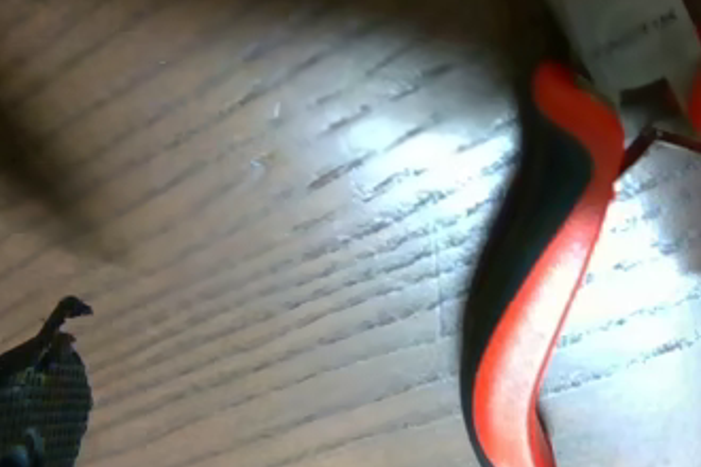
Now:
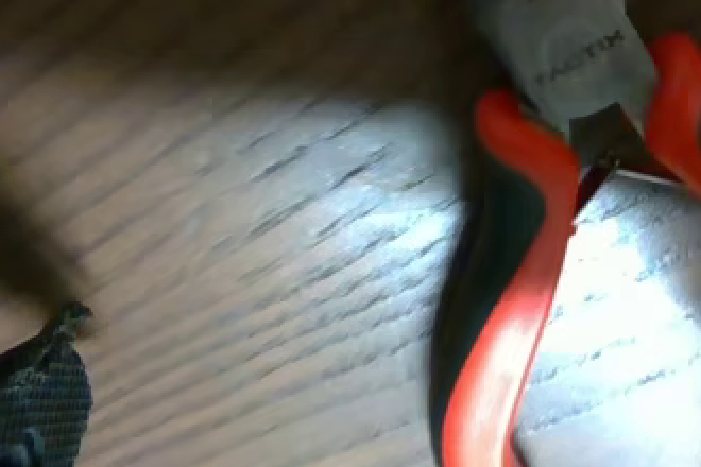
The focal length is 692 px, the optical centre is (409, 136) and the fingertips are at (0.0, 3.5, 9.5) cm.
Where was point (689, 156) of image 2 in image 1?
out of view
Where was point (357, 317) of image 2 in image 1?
[401, 271]
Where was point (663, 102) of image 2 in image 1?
out of view
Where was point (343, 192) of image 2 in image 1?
[401, 149]
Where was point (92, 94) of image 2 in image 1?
[180, 43]
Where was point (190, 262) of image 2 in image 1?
[251, 209]
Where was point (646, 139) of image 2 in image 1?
[689, 114]
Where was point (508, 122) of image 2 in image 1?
[564, 90]
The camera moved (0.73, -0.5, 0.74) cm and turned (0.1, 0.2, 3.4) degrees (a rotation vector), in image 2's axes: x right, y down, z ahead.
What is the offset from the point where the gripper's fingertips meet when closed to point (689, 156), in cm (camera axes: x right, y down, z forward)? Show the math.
In image 1: out of view, so can't triangulate
Depth ~ 7.8 cm
Right of the camera = (x - centre x) * depth / focal length = (689 - 409) * 7.8 / 692 = 3.2 cm
Down from the camera = (y - centre y) * depth / focal length = (156 - 136) * 7.8 / 692 = 0.2 cm
From the fingertips = (right, down, depth) - fingertips = (3.2, 0.2, 7.8) - (0.0, 3.5, 9.5) = (3.2, -3.3, -1.7) cm
Between the fingers? no
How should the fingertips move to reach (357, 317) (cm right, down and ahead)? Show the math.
In image 1: (401, 271)
Lens distortion: small
Without the rotation = (401, 271) rotated by (-0.1, -0.2, -3.4) degrees = (407, 273)
Parallax in x = 407 - 357 = 50 px
Pixels from centre = 407 - 409 = -2 px
Depth = (focal length * move right - pixels from centre * move ahead) / parallax = (692 * 0.73 - (-2) * 0.74) / 50 = (505.16 - (-1.48)) / 50 = 506.64 / 50 = 10.1 cm
Right of the camera = (x - centre x) * depth / focal length = (357 - 409) * 10.1 / 692 = -0.8 cm
Down from the camera = (y - centre y) * depth / focal length = (317 - 136) * 10.1 / 692 = 2.6 cm
From the fingertips = (right, down, depth) - fingertips = (-0.8, 2.6, 10.1) - (0.0, 3.5, 9.5) = (-0.8, -0.9, 0.6) cm
Between the fingers? maybe
